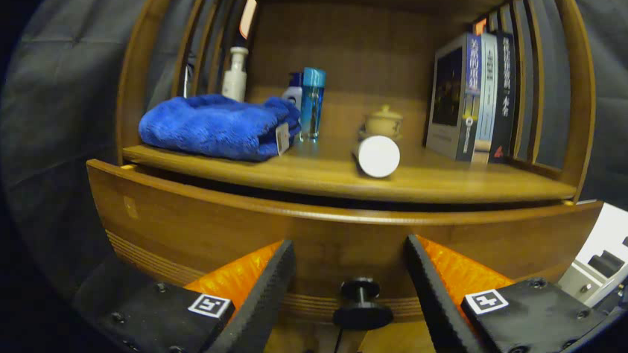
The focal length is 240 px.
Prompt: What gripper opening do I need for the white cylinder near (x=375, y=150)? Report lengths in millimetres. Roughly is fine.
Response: About 42 millimetres.

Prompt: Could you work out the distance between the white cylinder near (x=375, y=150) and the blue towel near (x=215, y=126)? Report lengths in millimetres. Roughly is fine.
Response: About 155 millimetres.

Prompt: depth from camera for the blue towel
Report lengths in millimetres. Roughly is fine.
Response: About 209 millimetres.

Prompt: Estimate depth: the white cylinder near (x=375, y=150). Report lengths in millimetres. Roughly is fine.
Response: About 222 millimetres.

